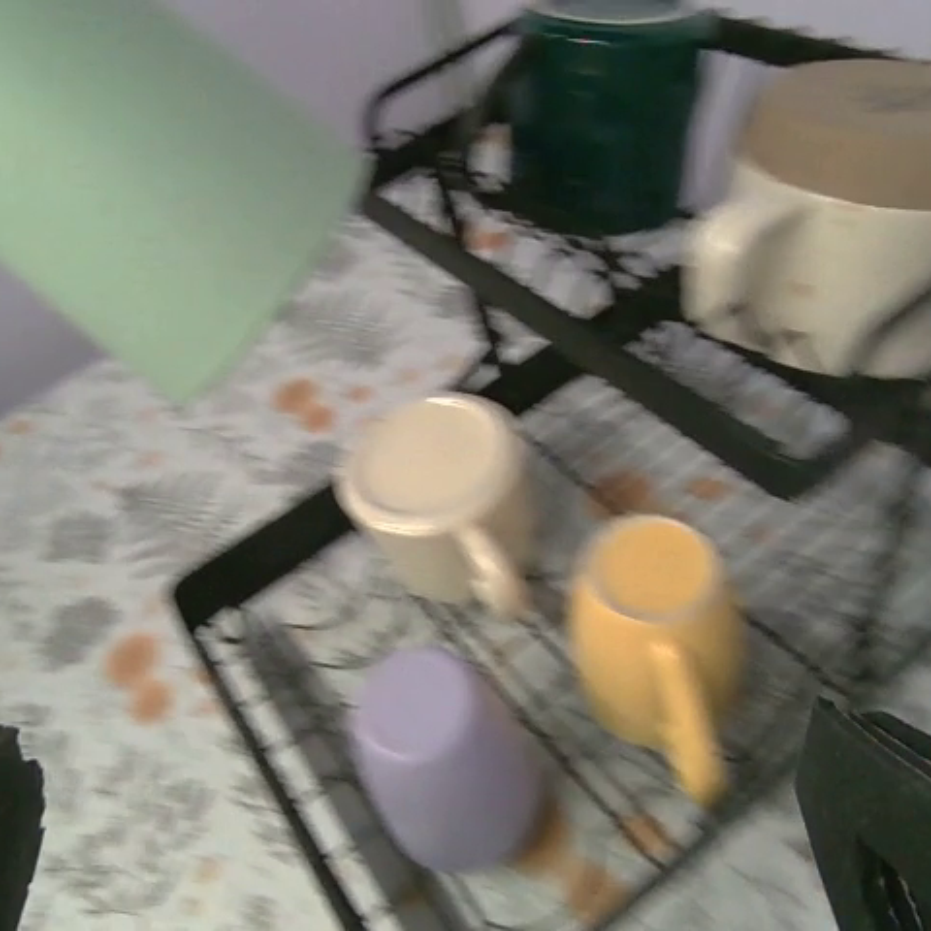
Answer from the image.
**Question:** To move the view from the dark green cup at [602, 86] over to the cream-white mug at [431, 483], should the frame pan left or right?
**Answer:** Left

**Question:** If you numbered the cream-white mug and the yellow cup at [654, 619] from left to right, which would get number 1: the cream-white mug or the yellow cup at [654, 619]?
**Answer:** The cream-white mug

